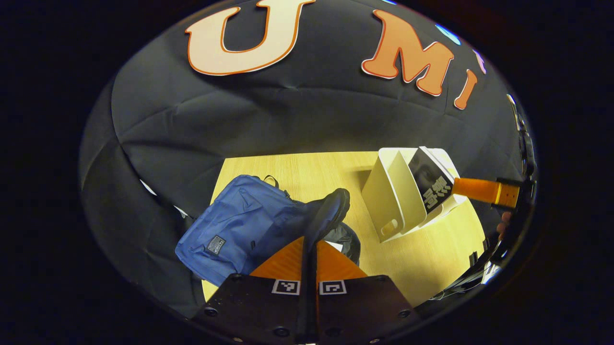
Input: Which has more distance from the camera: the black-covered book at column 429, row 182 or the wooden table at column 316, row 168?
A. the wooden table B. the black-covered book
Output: A. the wooden table
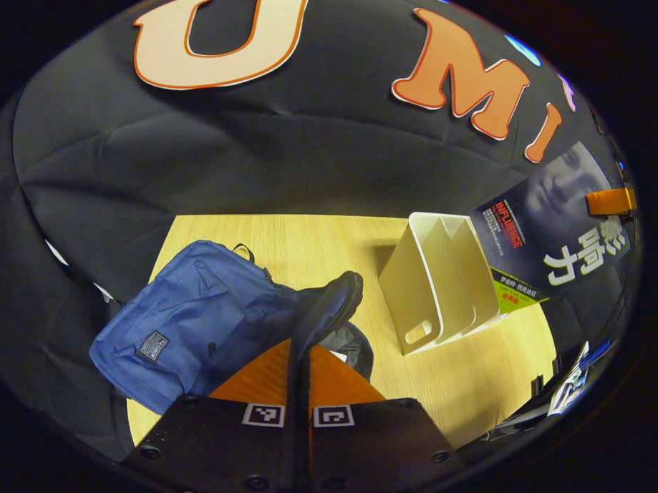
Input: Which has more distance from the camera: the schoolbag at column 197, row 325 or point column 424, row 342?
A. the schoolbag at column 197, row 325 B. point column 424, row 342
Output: B. point column 424, row 342
